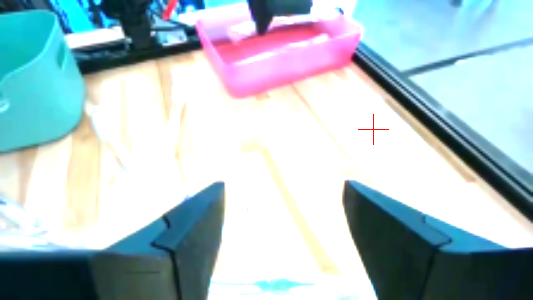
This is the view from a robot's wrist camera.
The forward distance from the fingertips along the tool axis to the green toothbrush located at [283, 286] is 10 cm.
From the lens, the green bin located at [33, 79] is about 32 cm away.
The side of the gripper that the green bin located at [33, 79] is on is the left.
